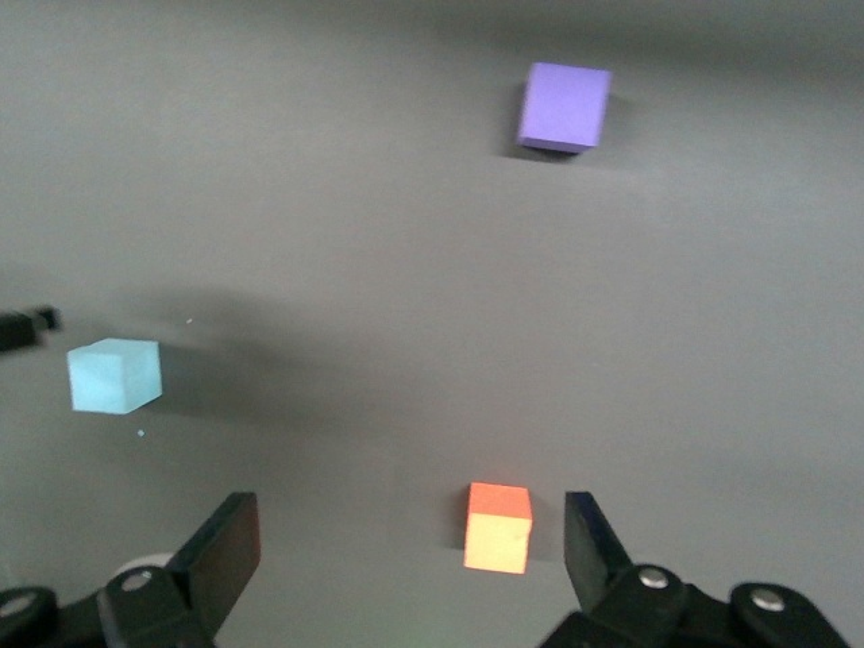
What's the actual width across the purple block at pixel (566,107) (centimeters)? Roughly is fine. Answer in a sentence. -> I'd put it at 7 cm.
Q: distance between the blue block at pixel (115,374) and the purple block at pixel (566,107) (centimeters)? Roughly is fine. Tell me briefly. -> Somewhere around 50 cm.
